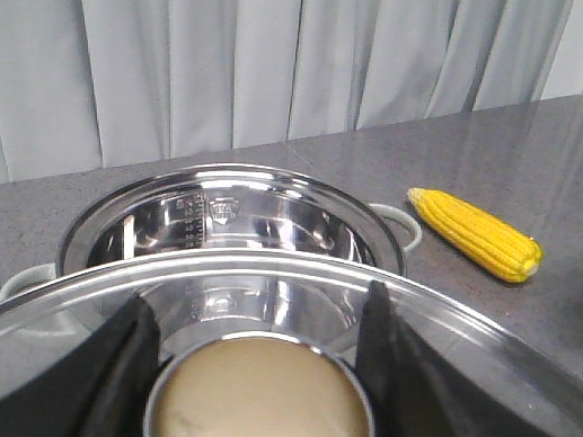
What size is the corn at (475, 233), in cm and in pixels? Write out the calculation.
Physical size ≈ 17.3 cm
Opposite edges: (409, 194), (535, 270)
Apparent size = √((535 - 409)² + (270 - 194)²) = 147 px
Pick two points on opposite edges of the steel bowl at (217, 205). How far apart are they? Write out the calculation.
Physical size ≈ 22.3 cm
Opposite edges: (75, 219), (381, 218)
Apparent size = √((381 - 75)² + (219 - 218)²) = 306 px
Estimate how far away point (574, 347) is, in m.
0.51
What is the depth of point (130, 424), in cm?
9.3
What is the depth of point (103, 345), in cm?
9.4
